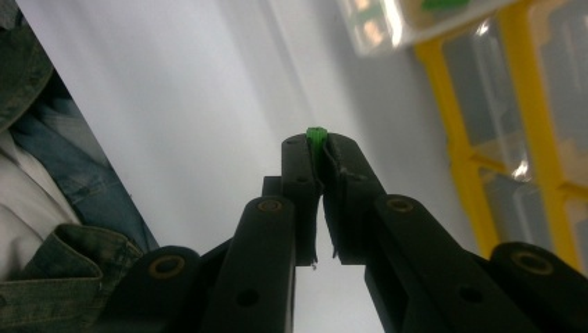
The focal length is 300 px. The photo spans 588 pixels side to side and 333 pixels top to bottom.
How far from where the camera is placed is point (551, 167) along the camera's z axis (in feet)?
0.640

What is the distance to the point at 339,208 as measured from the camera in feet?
0.268

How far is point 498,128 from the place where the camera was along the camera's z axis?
22.7 centimetres

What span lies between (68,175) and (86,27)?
0.711 feet

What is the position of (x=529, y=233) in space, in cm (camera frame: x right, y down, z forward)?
(20.8, 6.0, 26.4)

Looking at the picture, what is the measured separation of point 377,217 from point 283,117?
23.4 centimetres

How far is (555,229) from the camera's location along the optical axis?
213 mm

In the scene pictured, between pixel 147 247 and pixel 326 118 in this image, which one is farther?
pixel 147 247

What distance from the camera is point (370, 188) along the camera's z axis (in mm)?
81

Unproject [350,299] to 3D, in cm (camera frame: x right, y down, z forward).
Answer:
(6.5, 15.2, 34.5)

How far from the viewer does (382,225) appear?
0.229 feet

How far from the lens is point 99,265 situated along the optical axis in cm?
40.7

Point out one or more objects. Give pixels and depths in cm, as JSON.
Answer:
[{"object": "denim sleeve", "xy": [63, 229], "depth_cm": 39.8}]

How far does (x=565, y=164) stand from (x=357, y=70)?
0.175m

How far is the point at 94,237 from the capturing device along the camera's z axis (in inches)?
15.90

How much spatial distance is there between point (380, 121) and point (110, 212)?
0.372m

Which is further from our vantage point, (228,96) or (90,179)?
(90,179)

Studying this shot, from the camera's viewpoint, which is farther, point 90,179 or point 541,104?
point 90,179
